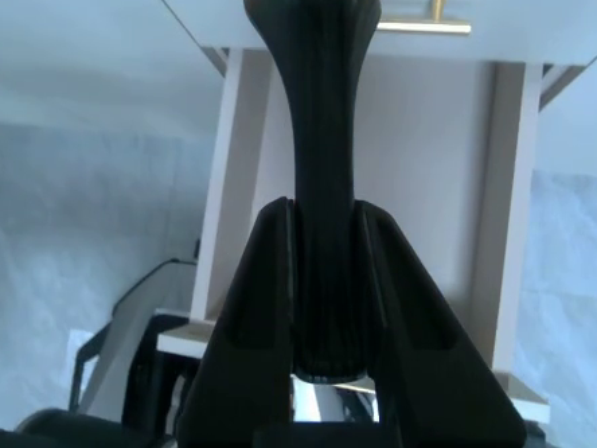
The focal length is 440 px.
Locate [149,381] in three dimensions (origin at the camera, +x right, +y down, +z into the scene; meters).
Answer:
(-0.261, 0.276, 0.764)

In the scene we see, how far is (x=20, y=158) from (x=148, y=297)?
61.6 cm

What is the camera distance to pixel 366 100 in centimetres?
59.5

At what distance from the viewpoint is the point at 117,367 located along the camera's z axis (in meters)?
0.75

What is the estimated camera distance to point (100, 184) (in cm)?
105.1

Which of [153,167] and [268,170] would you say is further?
[153,167]

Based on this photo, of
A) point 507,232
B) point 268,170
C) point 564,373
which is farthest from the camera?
point 564,373

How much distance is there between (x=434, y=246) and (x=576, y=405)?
55.8 centimetres

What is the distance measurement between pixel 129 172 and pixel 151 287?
395mm

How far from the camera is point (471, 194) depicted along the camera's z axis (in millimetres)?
574

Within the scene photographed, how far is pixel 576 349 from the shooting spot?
0.86 meters

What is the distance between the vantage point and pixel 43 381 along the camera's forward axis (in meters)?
1.05

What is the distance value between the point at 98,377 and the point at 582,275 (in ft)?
3.02

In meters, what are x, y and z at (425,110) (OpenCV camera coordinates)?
(0.166, -0.148, 0.581)

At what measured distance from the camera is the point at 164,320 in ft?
2.49

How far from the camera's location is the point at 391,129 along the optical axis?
1.934 ft

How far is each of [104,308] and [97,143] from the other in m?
0.40

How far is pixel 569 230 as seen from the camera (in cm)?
85.5

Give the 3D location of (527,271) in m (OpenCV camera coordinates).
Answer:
(0.454, 0.094, 0.877)

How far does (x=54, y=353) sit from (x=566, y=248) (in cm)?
116.1

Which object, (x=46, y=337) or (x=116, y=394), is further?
(x=46, y=337)

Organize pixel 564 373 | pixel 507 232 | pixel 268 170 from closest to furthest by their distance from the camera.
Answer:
1. pixel 507 232
2. pixel 268 170
3. pixel 564 373

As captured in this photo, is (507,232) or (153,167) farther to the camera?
(153,167)
